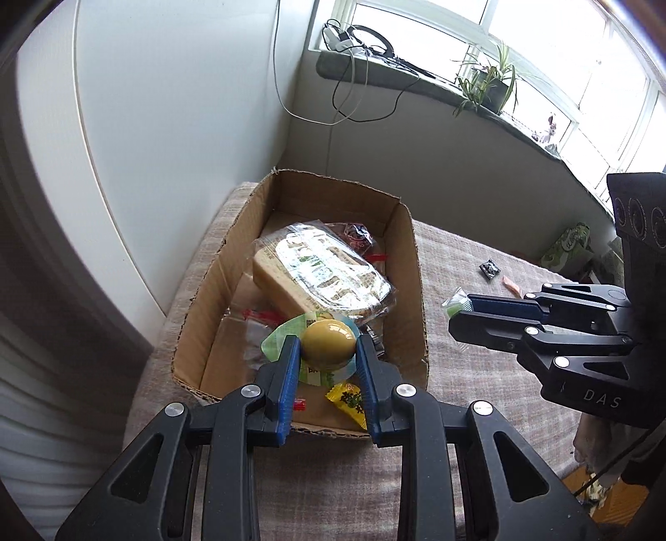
Q1. Of the spot at (416, 375) and the yellow jelly cup at (328, 345), which lies nearer to the camera? Tell me briefly.
A1. It looks like the yellow jelly cup at (328, 345) is nearer.

Q2. The spot at (468, 269) closer than 20 cm to the lens? (Y/N)
A2. N.

Q3. Estimate the camera's range to the spot at (363, 84). No need to be exact. Tell me briefly.
A3. Estimated at 51 cm.

Q4. depth of the spot at (478, 155)
No need to be exact. Tell me briefly.
A4. I'd say 60 cm.

